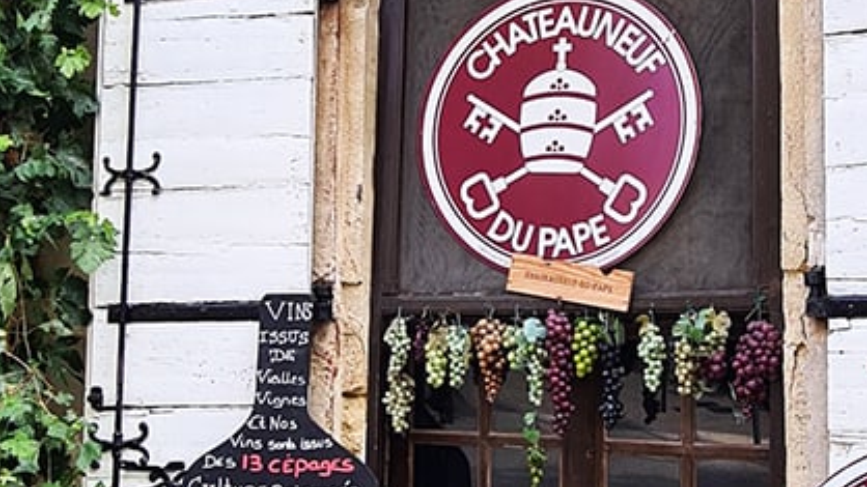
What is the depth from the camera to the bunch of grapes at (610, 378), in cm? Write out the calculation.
Opposite edges: (611, 329), (611, 429)
True size parallel to the image plane ~ 23.1 cm
Size in pixels = 429 - 329 = 100 px
Focal length ~ 1190 px
Depth = focal length * true size / size in pixels = 1190 * 23.1 / 100 = 274.9 cm
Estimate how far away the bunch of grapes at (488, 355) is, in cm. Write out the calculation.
Opposite edges: (485, 318), (494, 403)
True size parallel to the image plane ~ 20.7 cm
Size in pixels = sqrt((494 - 485)**2 + (403 - 318)**2) = 85 px
Depth = focal length * true size / size in pixels = 1190 * 20.7 / 85 = 289.8 cm
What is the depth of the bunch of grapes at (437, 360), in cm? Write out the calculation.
Opposite edges: (436, 322), (435, 390)
True size parallel to the image plane ~ 16.6 cm
Size in pixels = sqrt((436 - 435)**2 + (390 - 322)**2) = 68 px
Depth = focal length * true size / size in pixels = 1190 * 16.6 / 68 = 290.5 cm
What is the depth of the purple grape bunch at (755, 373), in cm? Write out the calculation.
Opposite edges: (763, 316), (750, 418)
True size parallel to the image plane ~ 22.3 cm
Size in pixels = sqrt((763 - 750)**2 + (418 - 316)**2) = 103 px
Depth = focal length * true size / size in pixels = 1190 * 22.3 / 103 = 257.6 cm
